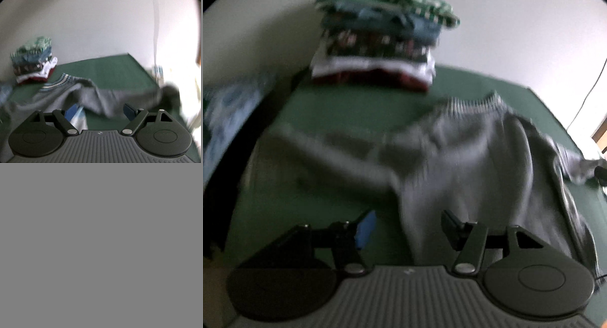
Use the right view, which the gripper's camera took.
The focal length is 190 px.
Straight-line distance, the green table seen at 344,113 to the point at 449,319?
301 millimetres
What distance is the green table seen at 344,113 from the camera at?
283 millimetres
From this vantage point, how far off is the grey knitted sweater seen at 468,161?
254 millimetres
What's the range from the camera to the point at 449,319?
38 millimetres
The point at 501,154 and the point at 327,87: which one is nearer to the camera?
the point at 501,154
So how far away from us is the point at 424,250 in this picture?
166 millimetres
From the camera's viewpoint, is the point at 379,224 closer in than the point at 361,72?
yes
